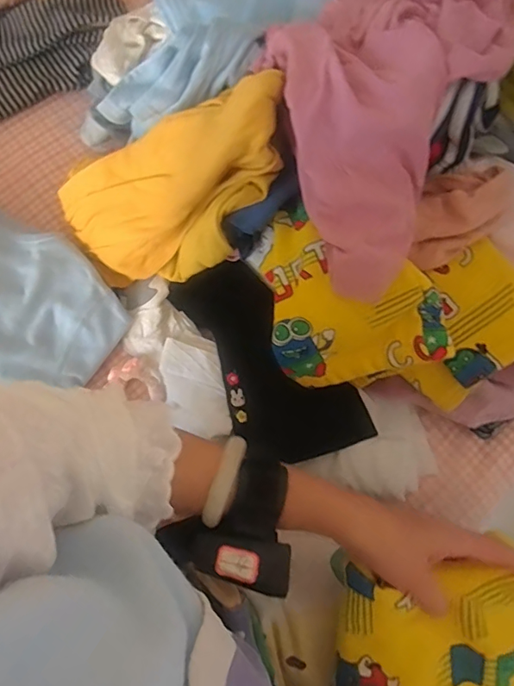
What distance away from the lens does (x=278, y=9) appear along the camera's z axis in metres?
0.49

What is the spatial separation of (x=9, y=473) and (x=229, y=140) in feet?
0.95

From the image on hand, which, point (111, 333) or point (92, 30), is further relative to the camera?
point (92, 30)

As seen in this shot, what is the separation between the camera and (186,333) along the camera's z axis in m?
0.53

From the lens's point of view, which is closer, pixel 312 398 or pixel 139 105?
pixel 139 105

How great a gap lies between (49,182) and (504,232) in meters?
0.51

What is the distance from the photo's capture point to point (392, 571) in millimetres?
365

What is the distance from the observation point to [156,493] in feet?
1.09

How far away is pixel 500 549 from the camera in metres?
0.38

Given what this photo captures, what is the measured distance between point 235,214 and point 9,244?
25.3cm

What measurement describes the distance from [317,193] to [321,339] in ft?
0.41

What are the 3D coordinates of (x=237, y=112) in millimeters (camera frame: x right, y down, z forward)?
(-16, -187, 389)

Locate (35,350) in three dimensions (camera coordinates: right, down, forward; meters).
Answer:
(-0.226, 0.007, 0.485)

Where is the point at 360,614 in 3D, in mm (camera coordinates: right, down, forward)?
(75, 197, 373)

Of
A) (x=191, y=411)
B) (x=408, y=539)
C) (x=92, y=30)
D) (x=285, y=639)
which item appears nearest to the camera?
(x=408, y=539)

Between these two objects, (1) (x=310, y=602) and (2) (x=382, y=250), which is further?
(1) (x=310, y=602)

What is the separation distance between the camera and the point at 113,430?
0.33 meters

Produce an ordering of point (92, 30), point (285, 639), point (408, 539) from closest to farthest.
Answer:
point (408, 539) < point (285, 639) < point (92, 30)

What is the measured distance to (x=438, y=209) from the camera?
44.8 cm

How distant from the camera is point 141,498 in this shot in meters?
0.33

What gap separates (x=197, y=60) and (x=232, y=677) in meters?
0.46

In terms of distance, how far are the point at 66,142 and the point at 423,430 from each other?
1.788 feet

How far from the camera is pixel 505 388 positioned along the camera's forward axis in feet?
1.61
